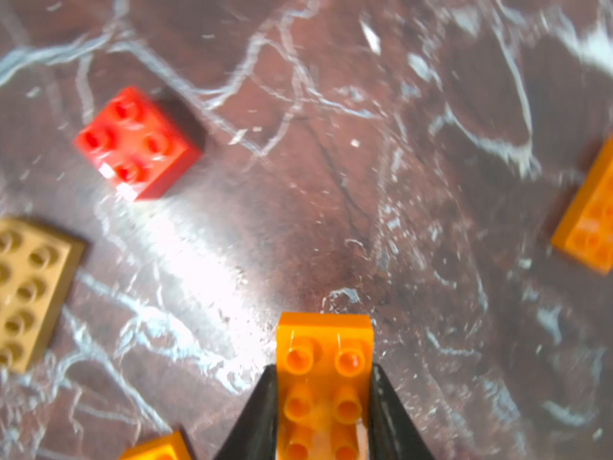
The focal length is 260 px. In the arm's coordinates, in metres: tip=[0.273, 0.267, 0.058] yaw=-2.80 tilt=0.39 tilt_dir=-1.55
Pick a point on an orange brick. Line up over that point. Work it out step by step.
Orange brick: pixel (325, 338)
Where the gripper would land: (322, 377)
Gap right in the picture: about -0.001 m
Gap up in the picture: about 0.018 m
Picture right, in the arm's axes = (cos(yaw), sin(yaw)) = (cos(-2.80), sin(-2.80)) = (-0.942, -0.335)
Picture up, in the arm's axes = (-sin(yaw), cos(yaw)) = (0.335, -0.942)
Move = gap right * picture right + gap up * picture up = -0.001 * (-0.942, -0.335) + 0.018 * (0.335, -0.942) = (0.007, -0.017) m
Goal = tip + move = (0.273, 0.267) + (0.007, -0.017) = (0.280, 0.250) m
Length of the move = sqrt(0.007^2 + (-0.017)^2) = 0.018 m
Lined up already (within 0.02 m)? 0.018 < 0.02, so yes
